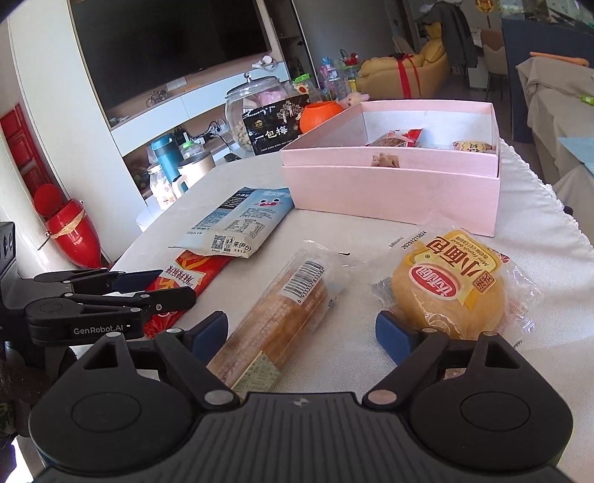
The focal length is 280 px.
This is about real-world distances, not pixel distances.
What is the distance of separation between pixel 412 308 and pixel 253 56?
264.0 cm

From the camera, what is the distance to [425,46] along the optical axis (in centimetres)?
149.4

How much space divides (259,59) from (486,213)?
102.70 inches

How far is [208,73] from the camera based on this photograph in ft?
5.965

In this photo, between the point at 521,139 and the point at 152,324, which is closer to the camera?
the point at 152,324

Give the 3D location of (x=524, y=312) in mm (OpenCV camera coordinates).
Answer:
(135, 37, 123)

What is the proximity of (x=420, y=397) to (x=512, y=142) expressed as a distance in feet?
6.994

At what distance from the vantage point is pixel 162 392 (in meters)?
0.052

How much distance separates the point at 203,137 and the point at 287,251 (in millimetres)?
2271

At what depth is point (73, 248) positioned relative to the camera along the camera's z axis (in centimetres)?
112.0

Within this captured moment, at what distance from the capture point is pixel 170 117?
1.655 metres

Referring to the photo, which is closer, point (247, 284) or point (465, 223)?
point (465, 223)

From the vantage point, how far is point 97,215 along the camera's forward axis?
4.607ft

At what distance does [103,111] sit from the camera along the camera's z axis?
1.240 metres

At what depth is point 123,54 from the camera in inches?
48.23

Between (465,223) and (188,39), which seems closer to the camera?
(465,223)

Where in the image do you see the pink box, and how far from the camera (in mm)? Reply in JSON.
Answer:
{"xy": [390, 193], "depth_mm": 213}

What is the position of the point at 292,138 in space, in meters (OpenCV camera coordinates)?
(-0.027, -0.377, 0.881)
